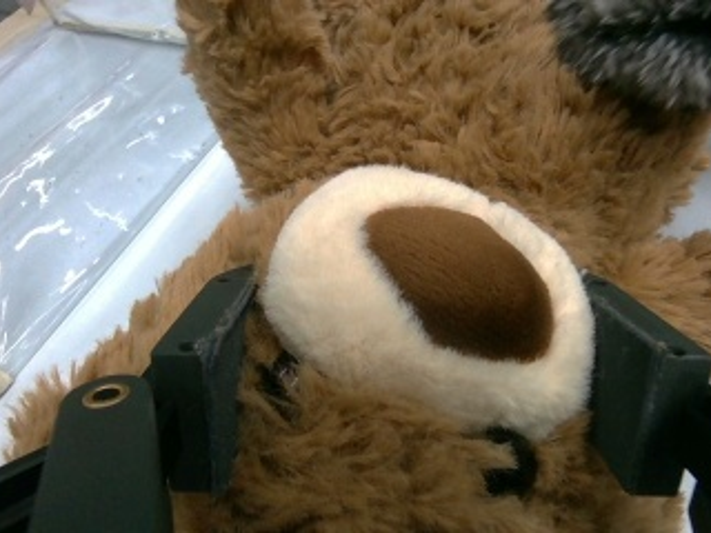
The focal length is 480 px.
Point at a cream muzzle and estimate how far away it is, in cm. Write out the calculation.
Pixel: (341, 303)
Edges: (279, 243), (591, 347)
Span in the image = sqrt((591 - 279)**2 + (347 - 243)**2) = 329 px
True span ~ 5.8 cm
Distance = focal length * true span / span in the image = 480 * 5.8 / 329 = 8.5 cm
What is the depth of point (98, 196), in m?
0.258
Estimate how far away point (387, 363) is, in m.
0.079
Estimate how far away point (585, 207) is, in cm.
13.1
